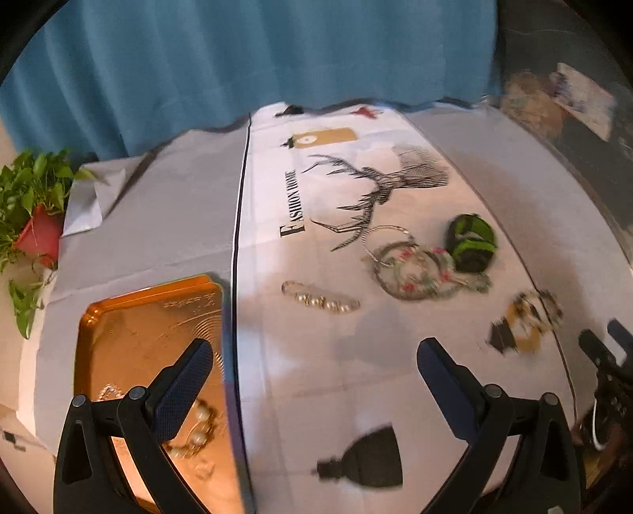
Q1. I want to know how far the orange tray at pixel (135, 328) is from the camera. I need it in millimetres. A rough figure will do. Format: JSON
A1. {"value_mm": 221}

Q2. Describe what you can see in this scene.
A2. Two dark gripper jaws reach over a table covered with a pale printed cloth, where several pieces of jewellery are lying. A shiny tray with more jewellery on it sits to the left, near a leafy potted plant. A curtain hangs behind the table.

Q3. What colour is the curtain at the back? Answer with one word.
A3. Blue

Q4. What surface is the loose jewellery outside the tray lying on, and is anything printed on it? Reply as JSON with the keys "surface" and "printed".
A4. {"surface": "table covered with a pale cloth", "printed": true}

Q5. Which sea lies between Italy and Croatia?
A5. The Adriatic Sea

